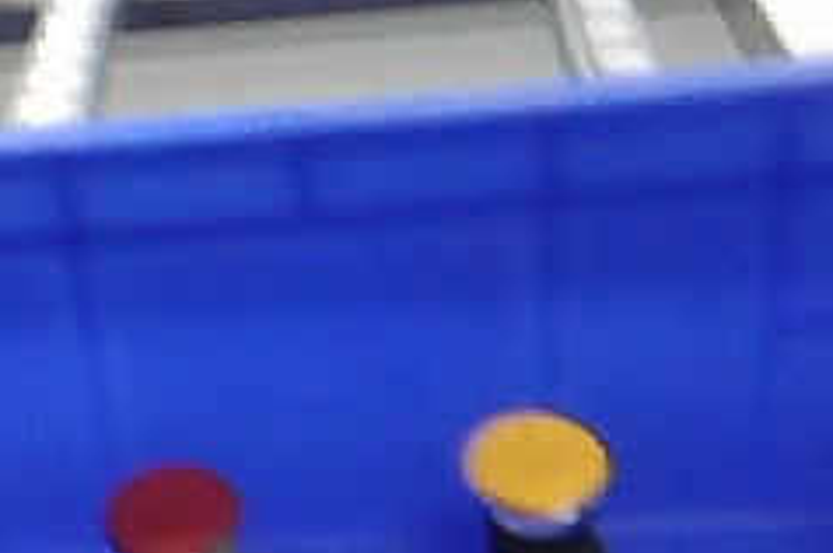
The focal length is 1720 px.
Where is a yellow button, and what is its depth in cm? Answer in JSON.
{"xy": [533, 463], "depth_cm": 47.6}
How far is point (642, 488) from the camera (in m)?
0.549
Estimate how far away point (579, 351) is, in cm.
52.3
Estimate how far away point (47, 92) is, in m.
0.922
